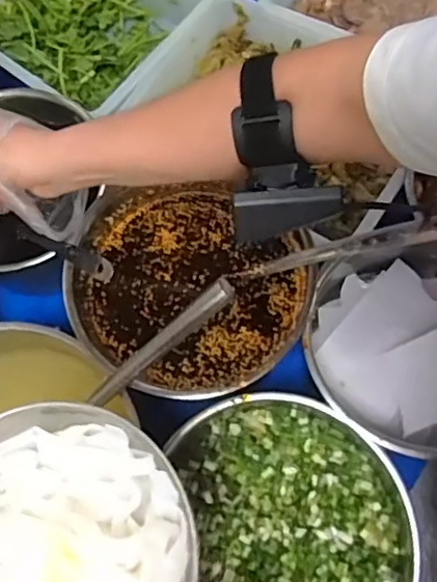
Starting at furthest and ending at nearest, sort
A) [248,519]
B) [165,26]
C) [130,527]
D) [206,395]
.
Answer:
[165,26]
[248,519]
[206,395]
[130,527]

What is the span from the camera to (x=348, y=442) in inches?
18.55

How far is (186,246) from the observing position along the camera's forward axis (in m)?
0.52

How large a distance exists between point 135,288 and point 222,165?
177 millimetres

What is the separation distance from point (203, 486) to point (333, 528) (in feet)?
0.34

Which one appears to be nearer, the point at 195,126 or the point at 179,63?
the point at 195,126

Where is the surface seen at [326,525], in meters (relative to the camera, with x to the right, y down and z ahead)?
(0.081, 0.176, 0.473)

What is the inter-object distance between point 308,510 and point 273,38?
18.16 inches

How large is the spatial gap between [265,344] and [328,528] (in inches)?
5.65

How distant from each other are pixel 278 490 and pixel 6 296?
313mm

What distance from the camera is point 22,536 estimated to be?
1.090 feet

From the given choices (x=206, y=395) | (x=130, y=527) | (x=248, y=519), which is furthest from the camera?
(x=248, y=519)

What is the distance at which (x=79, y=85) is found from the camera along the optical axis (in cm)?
63.5

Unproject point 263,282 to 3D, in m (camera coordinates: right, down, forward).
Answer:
(0.037, -0.008, 0.505)

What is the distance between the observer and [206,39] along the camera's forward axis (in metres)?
0.63

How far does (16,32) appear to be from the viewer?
627 mm

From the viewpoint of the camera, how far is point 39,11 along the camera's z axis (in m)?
0.64

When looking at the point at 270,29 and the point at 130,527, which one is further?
the point at 270,29

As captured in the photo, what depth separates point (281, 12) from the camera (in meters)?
0.60

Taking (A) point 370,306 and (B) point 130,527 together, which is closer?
(B) point 130,527

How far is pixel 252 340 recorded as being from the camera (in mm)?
493

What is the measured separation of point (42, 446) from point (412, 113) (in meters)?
0.28

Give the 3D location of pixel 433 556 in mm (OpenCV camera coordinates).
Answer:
(182, 224, 537)
